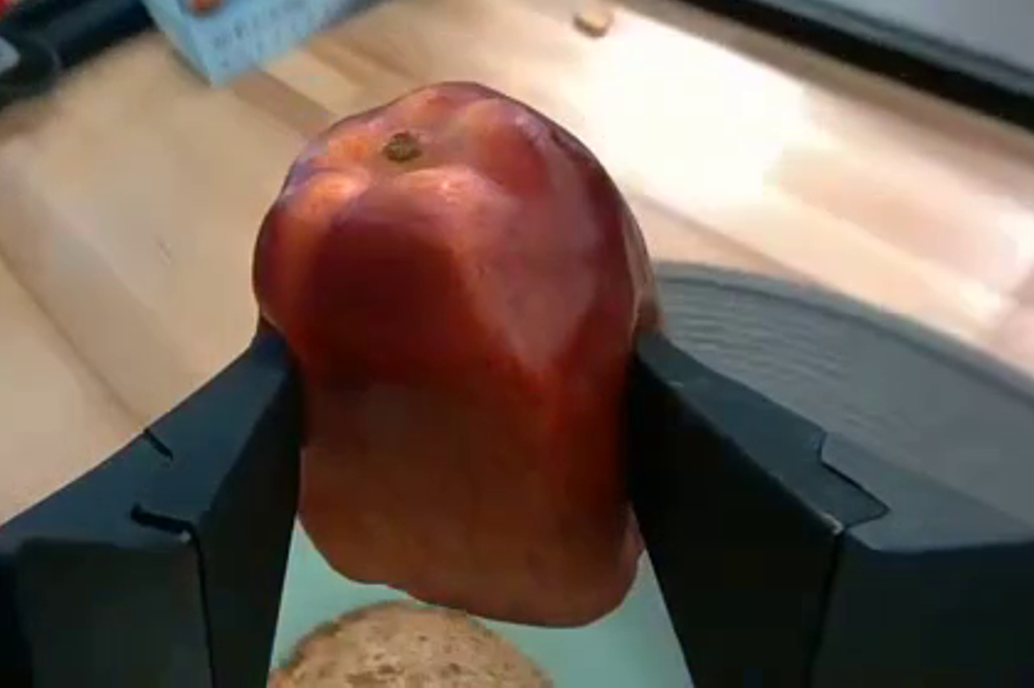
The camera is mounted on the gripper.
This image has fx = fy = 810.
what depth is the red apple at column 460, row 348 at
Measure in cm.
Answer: That's 8.9 cm.
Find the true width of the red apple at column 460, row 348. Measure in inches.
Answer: 1.6 in or so.
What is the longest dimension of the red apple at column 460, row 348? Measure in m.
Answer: around 0.070 m
